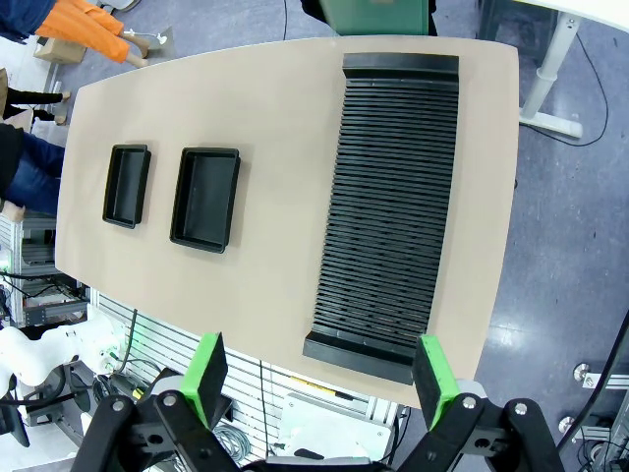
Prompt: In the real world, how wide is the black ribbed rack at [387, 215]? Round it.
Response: ~18 cm

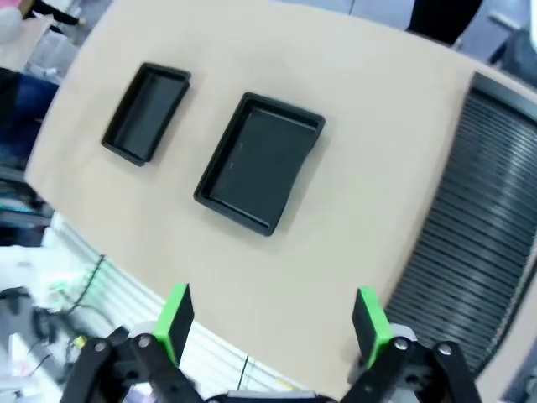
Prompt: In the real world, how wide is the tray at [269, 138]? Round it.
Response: ~13 cm

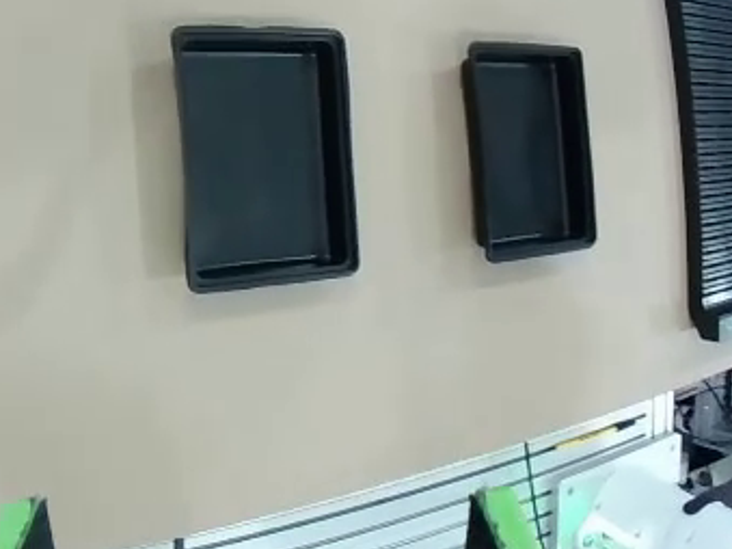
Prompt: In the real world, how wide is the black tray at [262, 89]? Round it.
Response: ~13 cm

